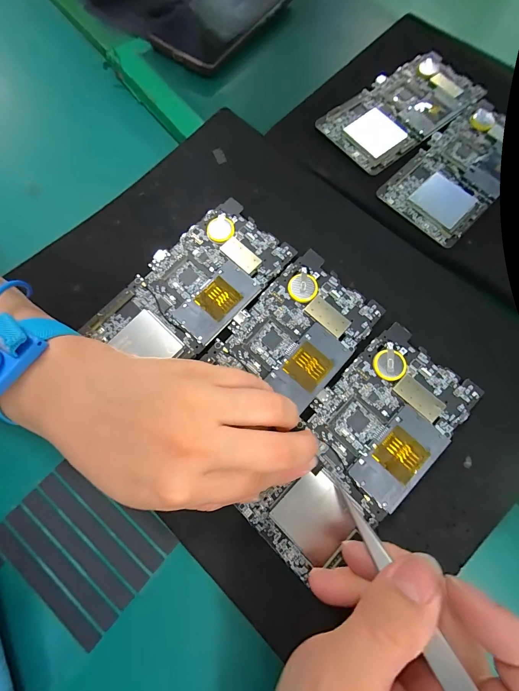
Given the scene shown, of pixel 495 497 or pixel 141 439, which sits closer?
pixel 141 439

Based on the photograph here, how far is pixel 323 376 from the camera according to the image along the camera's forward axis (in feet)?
0.648

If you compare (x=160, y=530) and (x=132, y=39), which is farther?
(x=132, y=39)

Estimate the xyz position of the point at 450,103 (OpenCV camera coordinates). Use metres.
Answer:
(0.168, -0.214, 0.266)

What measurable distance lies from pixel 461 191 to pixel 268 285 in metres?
0.177

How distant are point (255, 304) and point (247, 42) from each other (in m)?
0.274

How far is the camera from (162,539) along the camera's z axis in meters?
0.188

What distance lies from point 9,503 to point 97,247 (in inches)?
7.33

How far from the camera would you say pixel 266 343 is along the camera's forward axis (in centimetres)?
20.5

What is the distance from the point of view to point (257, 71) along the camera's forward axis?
0.314 metres

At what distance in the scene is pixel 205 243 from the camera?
22.4cm

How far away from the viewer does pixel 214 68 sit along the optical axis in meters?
0.278

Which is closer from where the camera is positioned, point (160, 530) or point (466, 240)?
point (160, 530)

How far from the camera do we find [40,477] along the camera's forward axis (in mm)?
195

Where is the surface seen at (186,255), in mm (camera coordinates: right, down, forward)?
(-54, -67, 223)

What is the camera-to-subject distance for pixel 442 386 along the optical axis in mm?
193

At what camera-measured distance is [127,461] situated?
5.40 inches

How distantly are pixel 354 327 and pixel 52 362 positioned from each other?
7.03 inches

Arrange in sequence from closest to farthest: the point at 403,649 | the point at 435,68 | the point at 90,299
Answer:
the point at 403,649 → the point at 90,299 → the point at 435,68

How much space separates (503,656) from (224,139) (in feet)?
1.074

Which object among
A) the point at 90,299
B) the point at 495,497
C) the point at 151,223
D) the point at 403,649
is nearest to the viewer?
the point at 403,649

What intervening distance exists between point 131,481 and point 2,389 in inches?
2.95

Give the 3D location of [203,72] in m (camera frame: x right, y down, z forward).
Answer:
(-0.052, -0.256, 0.283)
